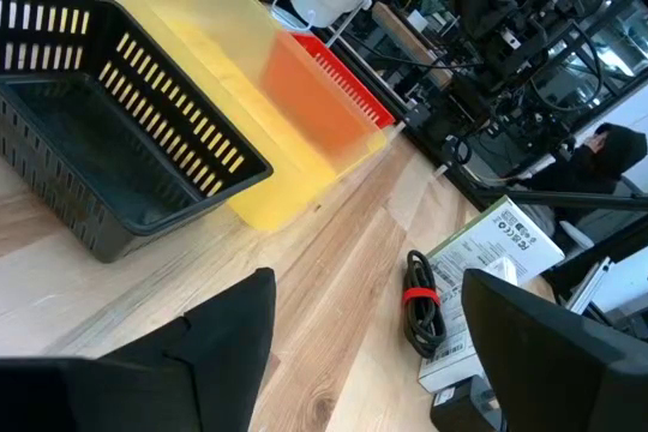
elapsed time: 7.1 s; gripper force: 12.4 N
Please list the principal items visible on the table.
Baskets, a yellow bin, a bundled cable, boxes
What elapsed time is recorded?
7.1 s
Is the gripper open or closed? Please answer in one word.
Open
Relative to the hand, does the white box at 493,245 fall on the left or right?
right
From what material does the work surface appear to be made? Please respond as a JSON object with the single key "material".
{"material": "wood"}
